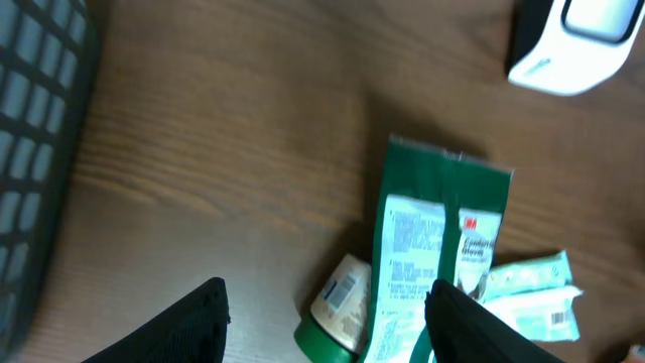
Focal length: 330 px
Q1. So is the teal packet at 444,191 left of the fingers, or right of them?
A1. right

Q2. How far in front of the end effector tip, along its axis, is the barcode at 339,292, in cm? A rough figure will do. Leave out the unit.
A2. 12

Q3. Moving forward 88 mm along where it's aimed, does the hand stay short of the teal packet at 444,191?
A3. yep

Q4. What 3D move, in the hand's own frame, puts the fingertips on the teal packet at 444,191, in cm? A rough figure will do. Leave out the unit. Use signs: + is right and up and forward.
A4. (9, -5, 16)

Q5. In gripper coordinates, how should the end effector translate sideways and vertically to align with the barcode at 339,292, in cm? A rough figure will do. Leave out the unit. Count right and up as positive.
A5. (1, -12)

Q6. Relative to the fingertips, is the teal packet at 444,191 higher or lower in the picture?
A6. higher

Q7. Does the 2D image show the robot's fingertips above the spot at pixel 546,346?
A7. yep

